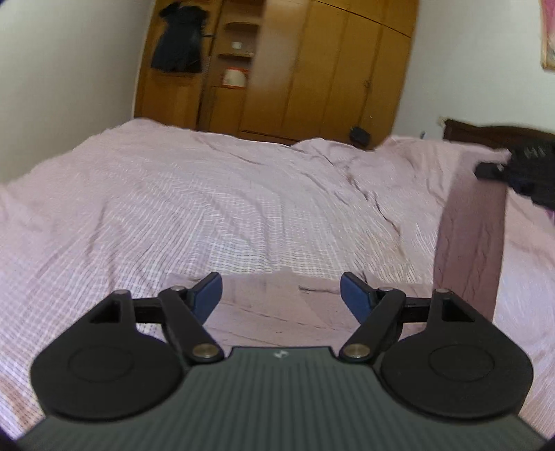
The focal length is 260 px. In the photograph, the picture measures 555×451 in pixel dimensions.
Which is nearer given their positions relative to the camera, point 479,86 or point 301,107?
point 479,86

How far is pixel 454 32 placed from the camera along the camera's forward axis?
1.615 meters

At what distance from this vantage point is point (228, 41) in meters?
2.640

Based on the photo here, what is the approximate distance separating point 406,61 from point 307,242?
10.304ft

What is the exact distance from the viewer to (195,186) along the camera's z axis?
1.995 feet

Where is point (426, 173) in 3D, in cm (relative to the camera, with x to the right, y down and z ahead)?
(74.7, -22.2, 116.2)

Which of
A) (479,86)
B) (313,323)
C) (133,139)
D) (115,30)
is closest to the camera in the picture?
(313,323)

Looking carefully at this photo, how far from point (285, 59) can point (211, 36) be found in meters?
1.116

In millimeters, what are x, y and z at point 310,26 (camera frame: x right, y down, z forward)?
(314, -2003, 2180)

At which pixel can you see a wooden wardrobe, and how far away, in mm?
[312,69], 2410 mm

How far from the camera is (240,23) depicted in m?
2.379

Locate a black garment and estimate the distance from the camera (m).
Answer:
(177,38), 2.370 m

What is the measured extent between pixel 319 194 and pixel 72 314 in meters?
0.700

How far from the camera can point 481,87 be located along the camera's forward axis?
1426 mm

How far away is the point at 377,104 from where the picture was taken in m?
2.691

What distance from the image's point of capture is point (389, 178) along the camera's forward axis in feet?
3.628

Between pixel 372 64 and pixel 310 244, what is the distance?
2.833m

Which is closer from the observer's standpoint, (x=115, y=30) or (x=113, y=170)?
(x=113, y=170)

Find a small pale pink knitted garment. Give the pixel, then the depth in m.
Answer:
(264, 312), 0.308 m

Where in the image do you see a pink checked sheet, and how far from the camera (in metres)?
(173, 208), 0.487 metres

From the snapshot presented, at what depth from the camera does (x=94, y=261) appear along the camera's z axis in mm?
293
